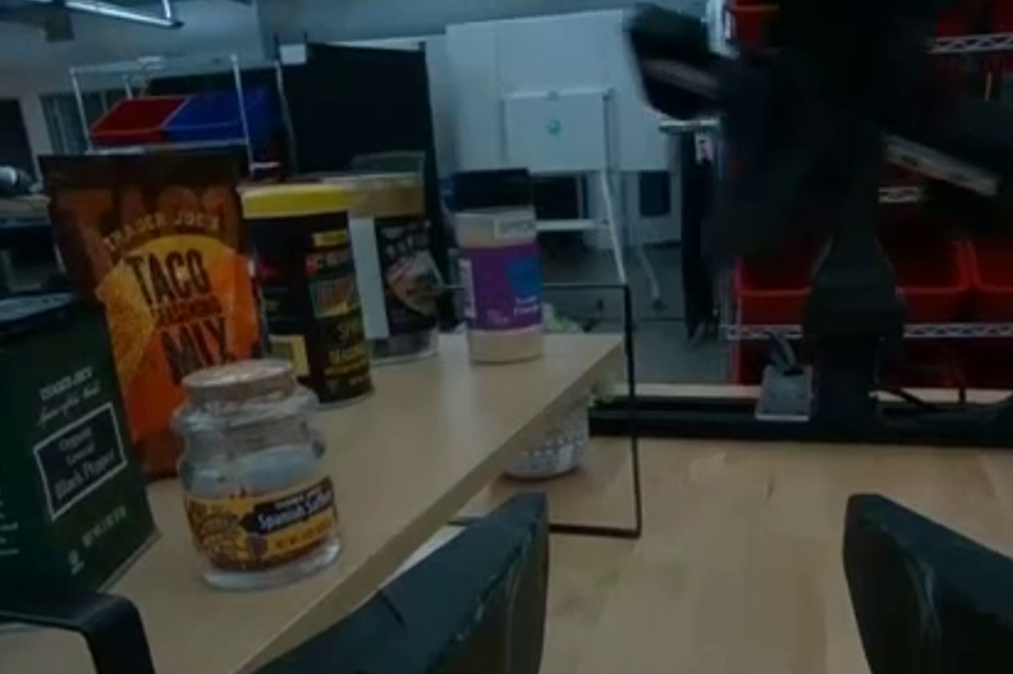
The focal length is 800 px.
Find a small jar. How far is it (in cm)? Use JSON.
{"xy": [254, 473], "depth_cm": 21.4}
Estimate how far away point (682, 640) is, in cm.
43.6
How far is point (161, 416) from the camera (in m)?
0.30
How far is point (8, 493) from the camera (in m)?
0.20
